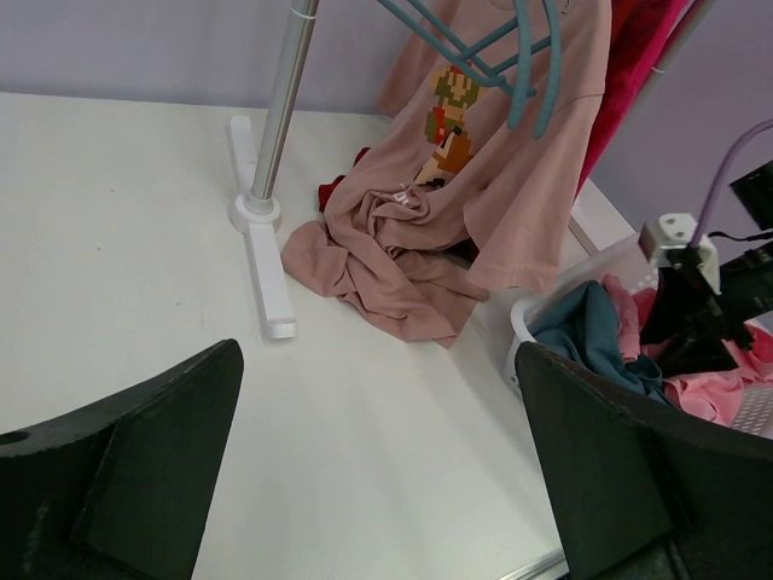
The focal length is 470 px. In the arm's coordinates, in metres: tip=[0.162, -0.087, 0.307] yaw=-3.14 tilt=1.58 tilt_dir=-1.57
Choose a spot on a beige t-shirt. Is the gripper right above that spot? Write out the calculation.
Beige t-shirt: at (452, 178)
Spot straight below the gripper: (269, 556)
Error right in the picture: about 0.117 m
Error up in the picture: about 0.339 m
Picture right, in the arm's axes = (cos(yaw), sin(yaw)) = (cos(-3.14), sin(-3.14)) = (-1.000, -0.002)
Picture up, in the arm's axes = (-sin(yaw), cos(yaw)) = (0.002, -1.000)
Move = error right * picture right + error up * picture up = 0.117 * (-1.000, -0.002) + 0.339 * (0.002, -1.000) = (-0.116, -0.339) m
New position = tip + move = (0.162, -0.087) + (-0.116, -0.339) = (0.046, -0.426) m
Length of the move = sqrt((-0.116)^2 + (-0.339)^2) = 0.358 m
Lined up (within 0.02 m)? 0.358 >= 0.02, so no
